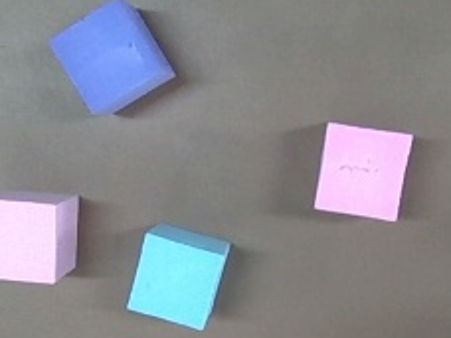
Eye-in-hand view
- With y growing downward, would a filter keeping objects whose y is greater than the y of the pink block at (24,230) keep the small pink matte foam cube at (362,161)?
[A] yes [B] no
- B
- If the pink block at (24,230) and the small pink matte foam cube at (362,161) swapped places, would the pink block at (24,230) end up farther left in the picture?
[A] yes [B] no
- B
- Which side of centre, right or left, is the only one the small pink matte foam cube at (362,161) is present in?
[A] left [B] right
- B
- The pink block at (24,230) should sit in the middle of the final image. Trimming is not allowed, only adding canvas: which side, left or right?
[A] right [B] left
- B
